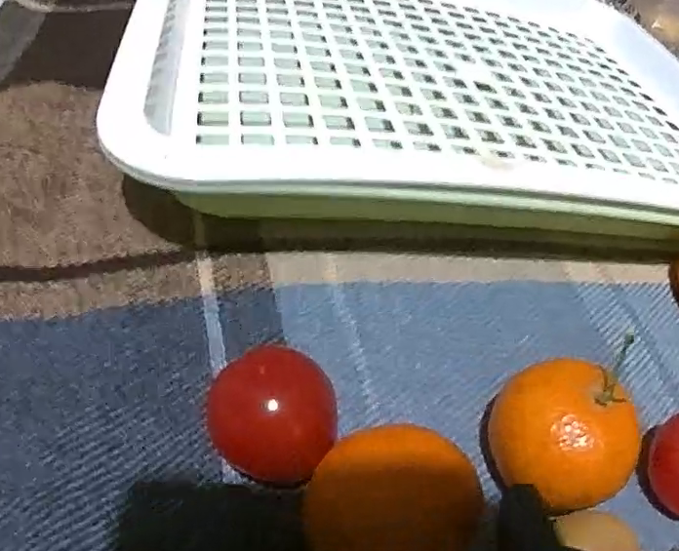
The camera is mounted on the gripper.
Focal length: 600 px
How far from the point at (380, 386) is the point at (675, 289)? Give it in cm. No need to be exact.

14cm

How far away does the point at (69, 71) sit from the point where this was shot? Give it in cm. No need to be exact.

24cm

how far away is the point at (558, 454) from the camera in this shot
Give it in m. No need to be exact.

0.12m

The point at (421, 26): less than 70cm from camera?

Yes

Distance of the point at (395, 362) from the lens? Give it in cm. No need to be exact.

16cm

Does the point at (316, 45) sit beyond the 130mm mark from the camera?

Yes

